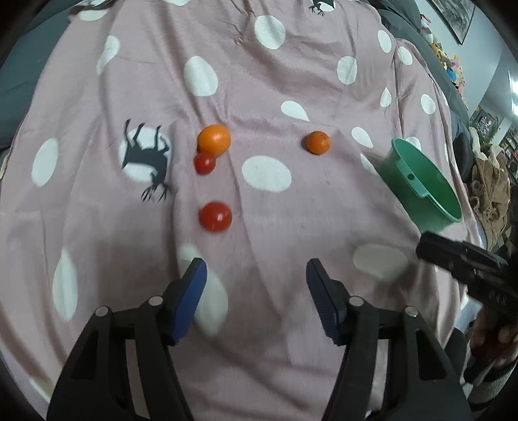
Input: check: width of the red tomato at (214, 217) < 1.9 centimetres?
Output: no
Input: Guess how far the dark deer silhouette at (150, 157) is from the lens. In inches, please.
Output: Roughly 7.8 inches from the viewpoint.
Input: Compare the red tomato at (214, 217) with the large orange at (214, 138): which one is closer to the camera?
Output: That's the red tomato.
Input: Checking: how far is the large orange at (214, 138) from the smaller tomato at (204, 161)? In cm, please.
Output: They're about 3.3 centimetres apart.
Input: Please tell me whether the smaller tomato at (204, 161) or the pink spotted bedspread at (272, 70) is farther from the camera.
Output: The pink spotted bedspread lies farther out.
